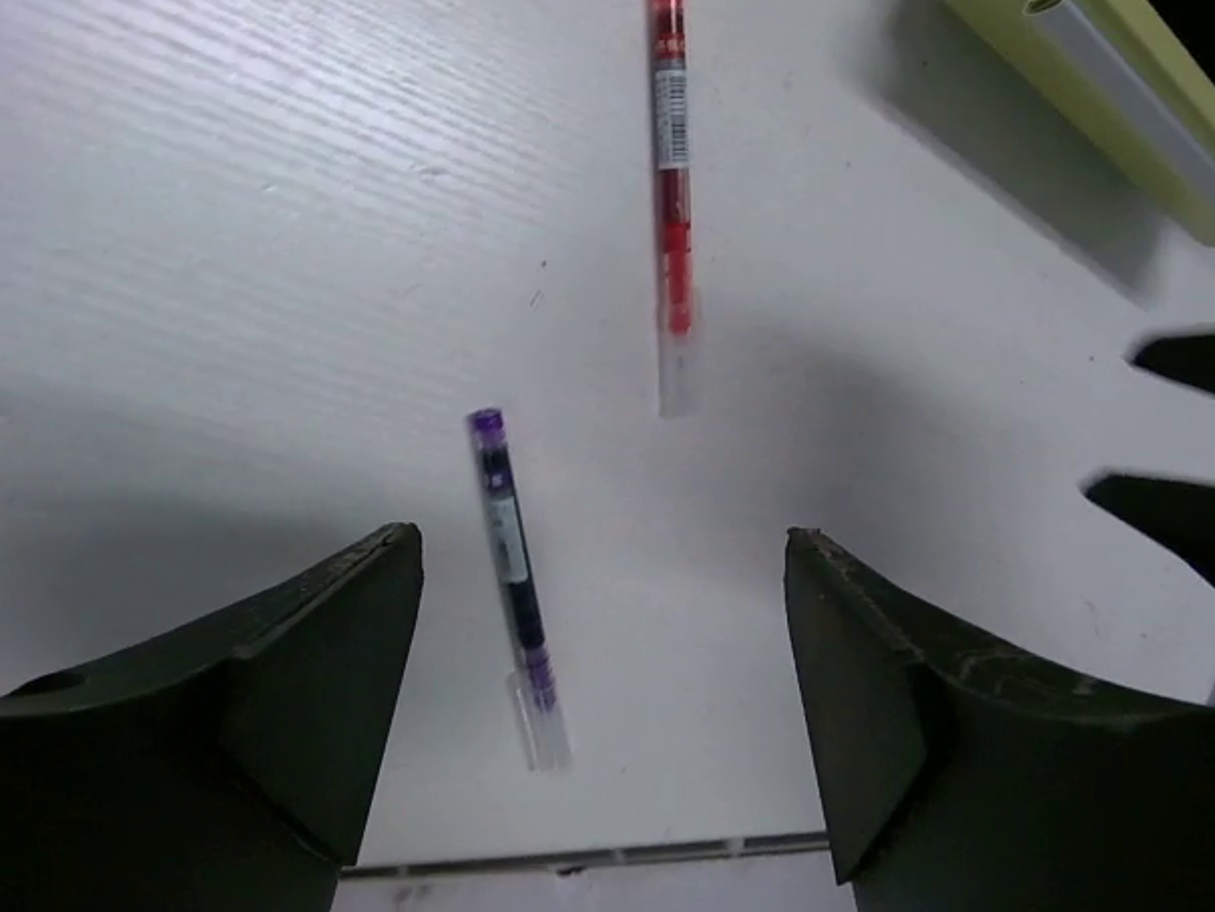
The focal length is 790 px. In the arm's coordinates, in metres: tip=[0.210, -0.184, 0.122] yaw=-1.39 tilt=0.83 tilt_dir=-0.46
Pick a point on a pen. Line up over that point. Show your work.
Pen: pixel (675, 302)
Going straight down, the gripper lands at: (412, 433)
Gap right in the image: about 0.092 m
Gap up in the image: about 0.036 m
Image right, in the arm's axes = (cos(yaw), sin(yaw)) = (cos(-1.39), sin(-1.39)) = (0.180, -0.984)
Image up, in the arm's axes = (-sin(yaw), cos(yaw)) = (0.984, 0.180)
Move = gap right * image right + gap up * image up = 0.092 * (0.180, -0.984) + 0.036 * (0.984, 0.180) = (0.052, -0.084) m
New position = tip + move = (0.210, -0.184) + (0.052, -0.084) = (0.262, -0.268) m
Distance to move = sqrt(0.052^2 + (-0.084)^2) = 0.099 m
Already lined up (within 0.02 m)? 0.099 >= 0.02, so no
